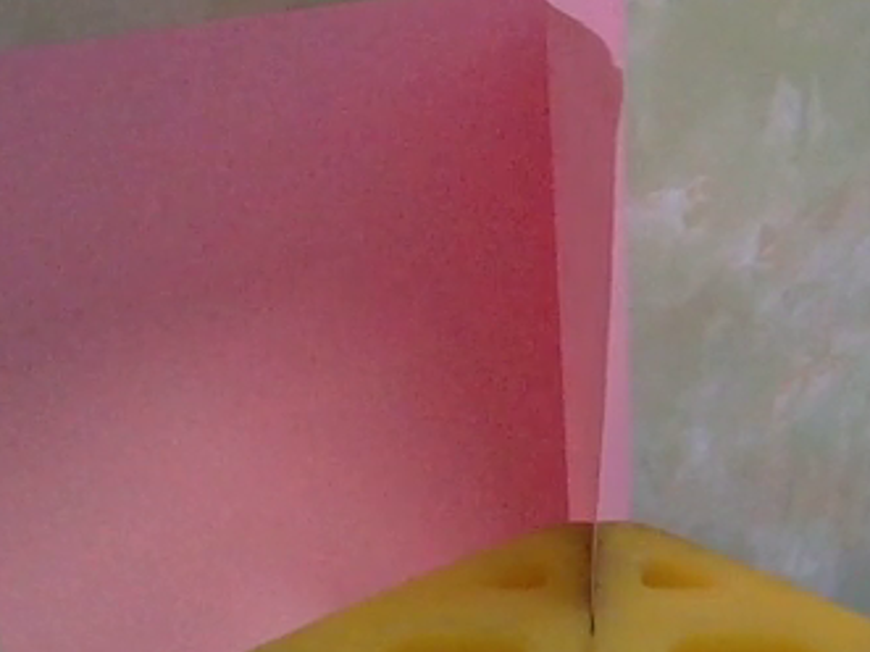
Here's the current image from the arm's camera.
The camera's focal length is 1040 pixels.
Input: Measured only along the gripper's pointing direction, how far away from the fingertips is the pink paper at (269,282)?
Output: Still 28 millimetres.
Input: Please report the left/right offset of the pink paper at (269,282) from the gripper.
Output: Should be 37 millimetres left.
